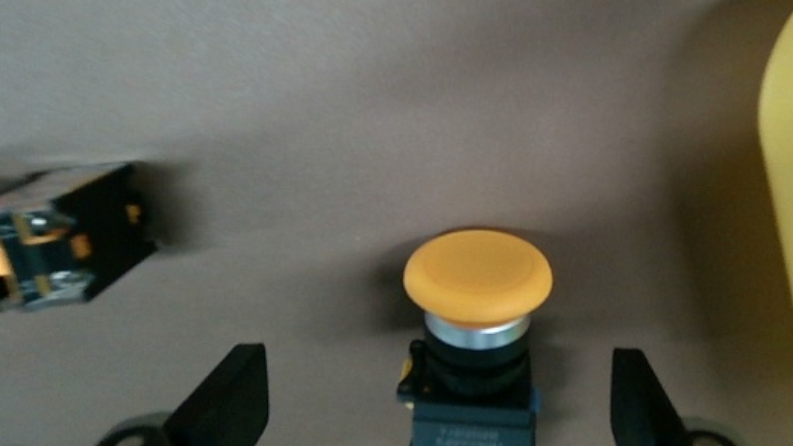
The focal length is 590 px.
My fingers need to get to the dark yellow-capped button seen at (475, 305). Left or right, up or down, forward or back, by how much each in inches? Roughly is fine.
right: 0 inches, then up: 1 inch, then back: 1 inch

